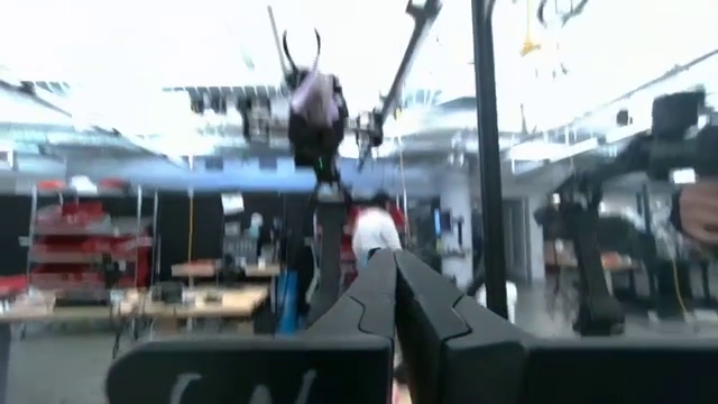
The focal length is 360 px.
1. For this image, determine the depth of the point at <696, 296>.
(a) 6.3 metres
(b) 8.9 metres
(c) 12.6 metres
(d) 4.5 metres
d
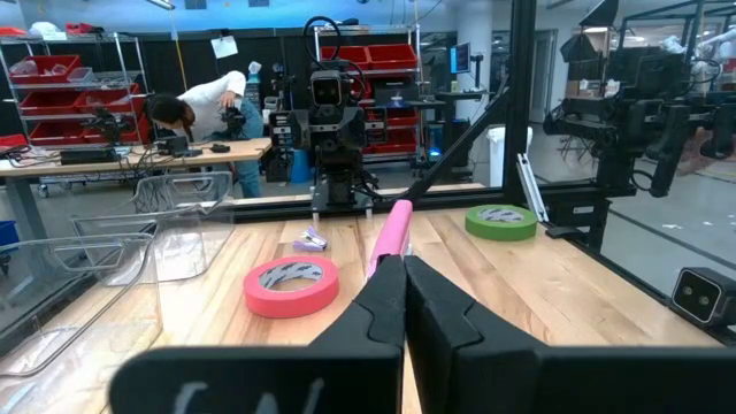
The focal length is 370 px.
2. For this image, determine the depth of the point at <545, 273>.
(a) 0.3 metres
(b) 0.2 metres
(c) 0.5 metres
(d) 0.1 metres
c
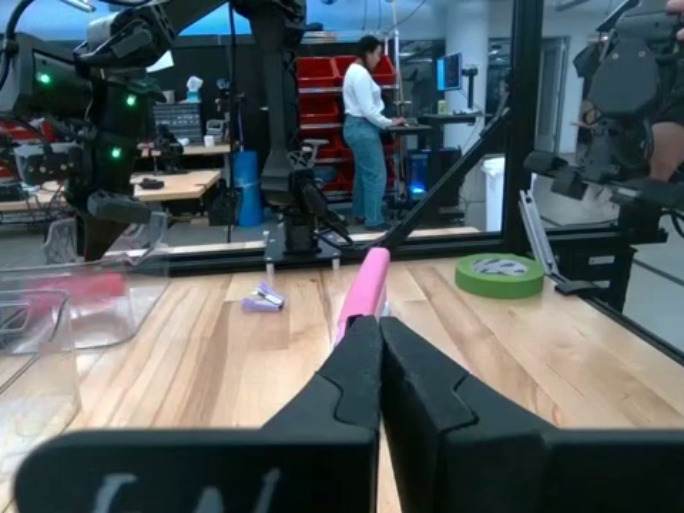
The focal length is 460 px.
3. For this image, determine the depth of the point at <89, 425>.
(a) 0.4 metres
(b) 0.6 metres
a
